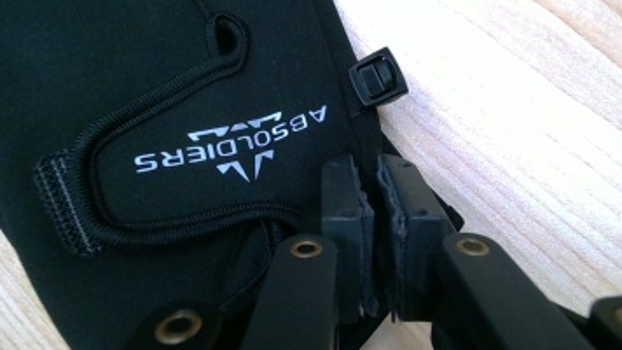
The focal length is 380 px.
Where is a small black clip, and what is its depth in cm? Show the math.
Pixel: (376, 76)
Endpoints: (367, 56), (388, 102)
Apparent size = √((388 − 367)² + (102 − 56)²) = 51 px
Actual size ≈ 1.2 cm
Distance = focal length × actual size / apparent size = 380 × 1.2 / 51 = 8.9 cm
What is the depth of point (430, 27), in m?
0.124
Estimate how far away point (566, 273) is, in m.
0.112
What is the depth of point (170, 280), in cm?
8.6
